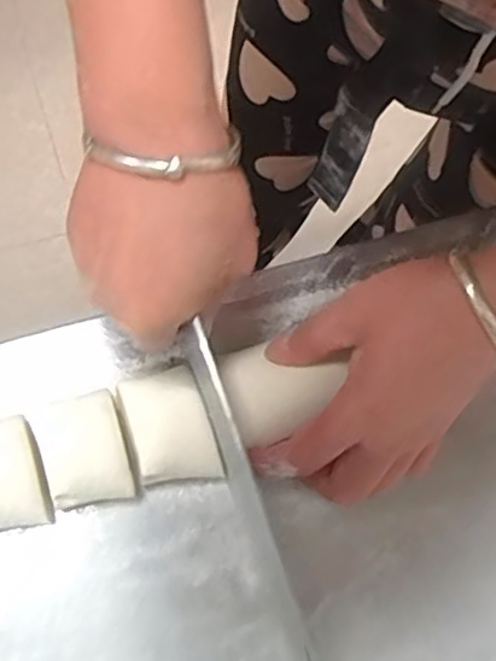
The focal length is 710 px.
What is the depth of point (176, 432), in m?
0.350
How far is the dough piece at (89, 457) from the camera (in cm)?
35.9
